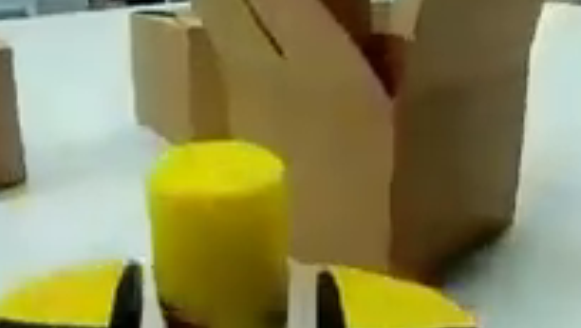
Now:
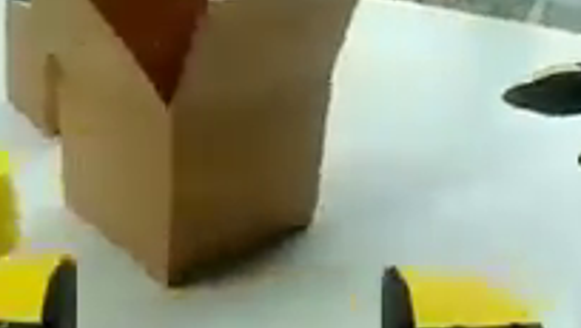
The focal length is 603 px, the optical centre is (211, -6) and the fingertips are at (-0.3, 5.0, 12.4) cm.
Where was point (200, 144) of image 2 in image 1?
[415, 138]
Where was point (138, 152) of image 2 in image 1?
[351, 153]
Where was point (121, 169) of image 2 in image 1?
[328, 174]
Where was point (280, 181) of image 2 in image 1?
[488, 175]
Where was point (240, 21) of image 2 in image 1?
out of view
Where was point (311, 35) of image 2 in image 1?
[514, 10]
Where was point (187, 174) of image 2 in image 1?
[406, 172]
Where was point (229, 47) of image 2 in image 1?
[443, 26]
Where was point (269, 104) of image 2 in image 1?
[476, 90]
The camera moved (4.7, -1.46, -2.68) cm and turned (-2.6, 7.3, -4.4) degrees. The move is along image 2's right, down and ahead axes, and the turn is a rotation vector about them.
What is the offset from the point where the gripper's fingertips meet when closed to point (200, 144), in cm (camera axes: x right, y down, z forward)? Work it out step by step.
Same point in image 1: (415, 138)
Lens distortion: too large to triangulate
Estimated depth: about 23.1 cm
Right of the camera: about -0.4 cm
Down from the camera: about 5.9 cm
Offset = (right, down, depth) - fingertips = (-0.4, 5.9, 23.1) - (-0.3, 5.0, 12.4) = (-0.1, 0.9, 10.7) cm
Between the fingers? no
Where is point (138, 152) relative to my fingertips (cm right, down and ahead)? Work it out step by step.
Same point in image 1: (351, 153)
Lens distortion: small
Corrected for the turn = (351, 153) rotated by (2.6, -7.3, 4.4) degrees = (260, 128)
Parallax in x = 260 - 138 = 122 px
Pixels from centre = 260 - 211 = 49 px
Depth = (focal length * move right - pixels from centre * move ahead) / parallax = (603 * 4.7 - 49 * (-2.68)) / 122 = (2834.1 - (-131.32)) / 122 = 2965.42 / 122 = 24.3 cm
Right of the camera: about -3.1 cm
Down from the camera: about 6.6 cm
Offset = (right, down, depth) - fingertips = (-3.1, 6.6, 24.3) - (-0.3, 5.0, 12.4) = (-2.8, 1.6, 11.9) cm
Between the fingers? no
